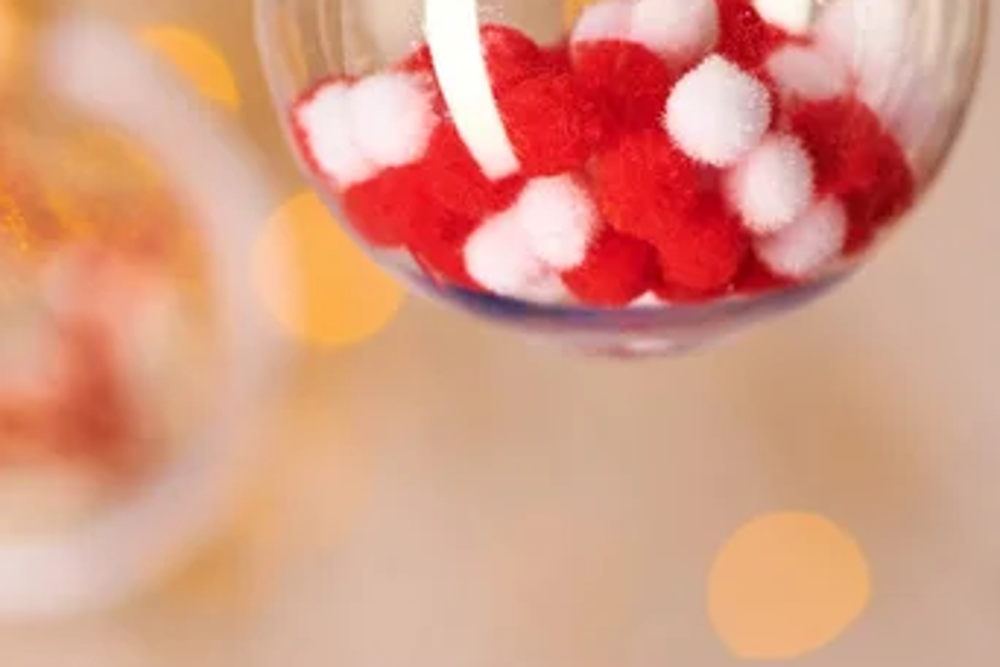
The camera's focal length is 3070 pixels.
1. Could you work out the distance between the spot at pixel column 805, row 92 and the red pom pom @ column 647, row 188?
2 cm
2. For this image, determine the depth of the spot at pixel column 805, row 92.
34 cm
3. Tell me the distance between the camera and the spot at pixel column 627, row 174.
33 cm
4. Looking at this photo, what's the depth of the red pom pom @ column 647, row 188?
33 cm
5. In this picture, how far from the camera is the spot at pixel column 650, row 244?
34 cm
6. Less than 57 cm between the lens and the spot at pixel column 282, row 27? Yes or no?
Yes
